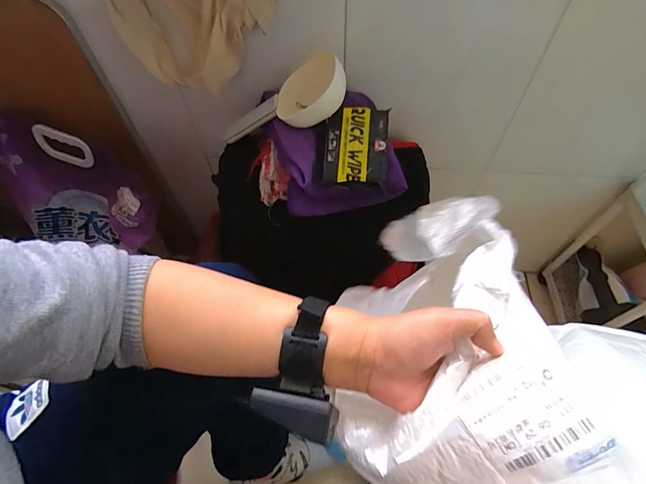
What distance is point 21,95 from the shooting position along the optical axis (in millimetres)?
542

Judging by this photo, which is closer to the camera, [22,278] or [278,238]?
[22,278]

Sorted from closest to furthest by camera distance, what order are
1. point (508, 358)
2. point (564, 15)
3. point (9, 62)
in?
point (508, 358) < point (564, 15) < point (9, 62)

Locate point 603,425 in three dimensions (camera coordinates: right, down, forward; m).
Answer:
(0.184, 0.121, 0.233)

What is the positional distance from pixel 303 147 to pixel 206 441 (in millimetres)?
604

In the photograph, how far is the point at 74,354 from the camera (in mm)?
244

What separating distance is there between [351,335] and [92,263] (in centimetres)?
20.1

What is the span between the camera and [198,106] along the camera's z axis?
1.729ft

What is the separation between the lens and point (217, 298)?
0.938 ft

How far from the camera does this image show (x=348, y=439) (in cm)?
29.7

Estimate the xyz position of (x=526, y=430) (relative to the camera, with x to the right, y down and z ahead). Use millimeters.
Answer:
(136, 127, 237)

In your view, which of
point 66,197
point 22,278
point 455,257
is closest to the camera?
point 22,278

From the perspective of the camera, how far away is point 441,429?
0.247m

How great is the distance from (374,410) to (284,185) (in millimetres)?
282

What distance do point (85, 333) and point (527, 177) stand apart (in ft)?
2.207

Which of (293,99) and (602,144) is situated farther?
(602,144)

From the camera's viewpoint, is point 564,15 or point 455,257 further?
point 564,15

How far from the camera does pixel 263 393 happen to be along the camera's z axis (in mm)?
285

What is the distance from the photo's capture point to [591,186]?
2.021ft

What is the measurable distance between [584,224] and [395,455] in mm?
660

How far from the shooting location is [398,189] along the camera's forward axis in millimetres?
436

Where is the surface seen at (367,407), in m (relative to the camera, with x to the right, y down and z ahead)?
(0.039, 0.145, 0.311)

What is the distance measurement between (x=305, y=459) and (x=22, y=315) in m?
0.517
